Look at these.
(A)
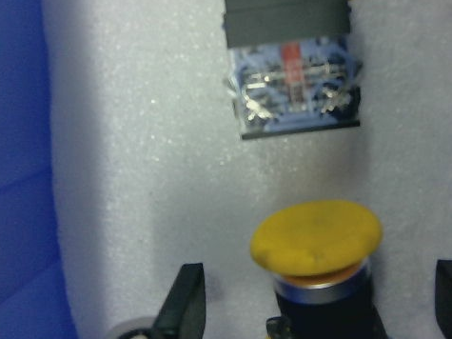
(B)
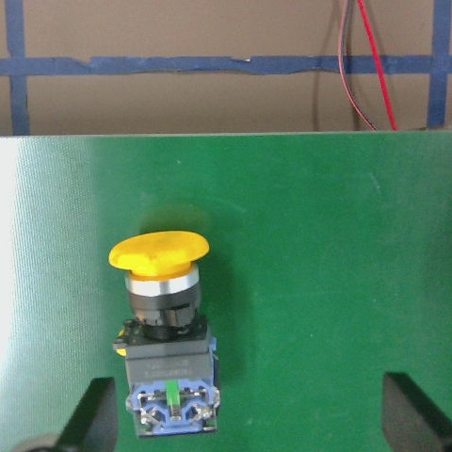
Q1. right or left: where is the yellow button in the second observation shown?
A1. left

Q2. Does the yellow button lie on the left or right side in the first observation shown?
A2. right

